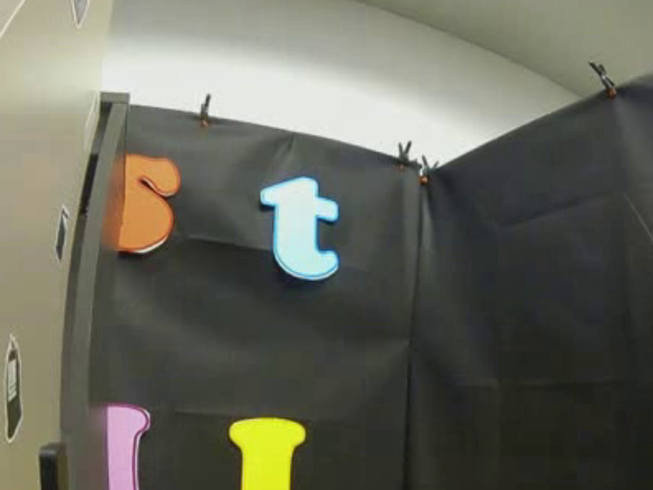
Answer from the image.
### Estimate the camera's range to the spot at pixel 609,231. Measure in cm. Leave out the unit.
71.1

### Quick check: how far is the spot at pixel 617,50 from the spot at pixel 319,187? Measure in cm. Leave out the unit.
144.2

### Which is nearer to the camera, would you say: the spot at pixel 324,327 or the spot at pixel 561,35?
spot at pixel 324,327

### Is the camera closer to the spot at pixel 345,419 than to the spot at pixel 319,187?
yes

